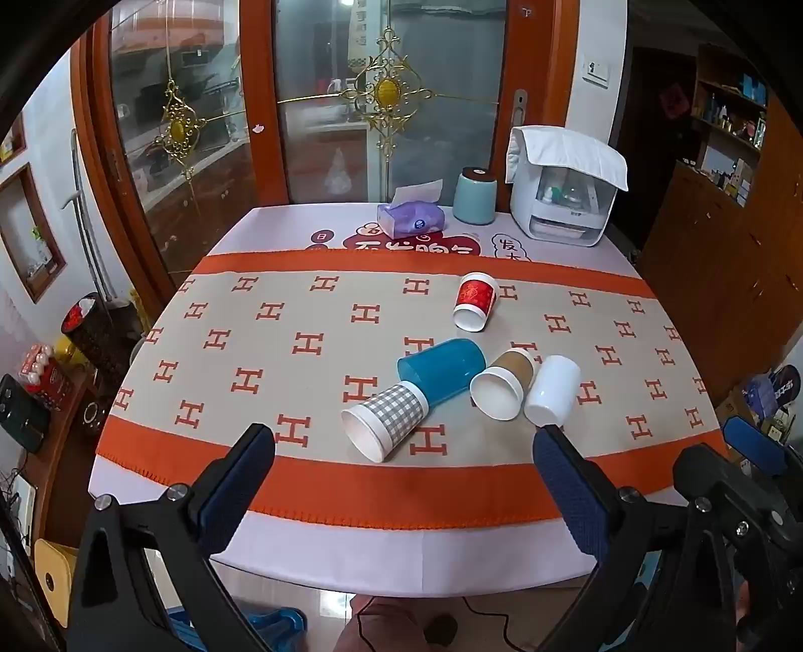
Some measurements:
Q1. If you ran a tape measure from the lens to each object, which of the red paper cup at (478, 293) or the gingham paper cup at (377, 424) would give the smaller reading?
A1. the gingham paper cup

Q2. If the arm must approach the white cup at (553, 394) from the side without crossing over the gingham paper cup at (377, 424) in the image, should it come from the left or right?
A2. right

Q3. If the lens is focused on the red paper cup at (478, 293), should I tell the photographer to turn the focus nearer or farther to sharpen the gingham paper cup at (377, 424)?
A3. nearer

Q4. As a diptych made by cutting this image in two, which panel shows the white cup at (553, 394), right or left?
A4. right

